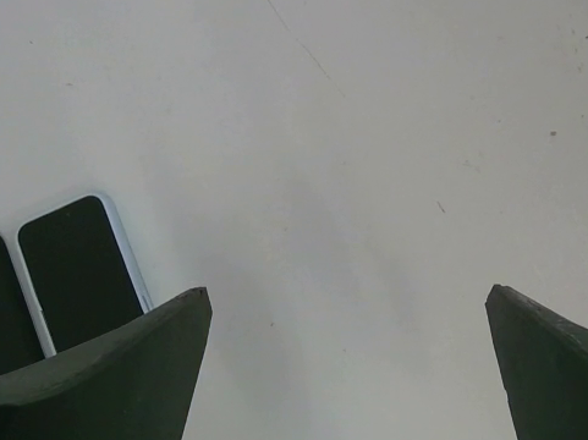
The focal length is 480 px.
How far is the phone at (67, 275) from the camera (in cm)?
35.1
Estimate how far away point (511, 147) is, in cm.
36.5
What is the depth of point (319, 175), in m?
0.365
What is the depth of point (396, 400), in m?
0.342
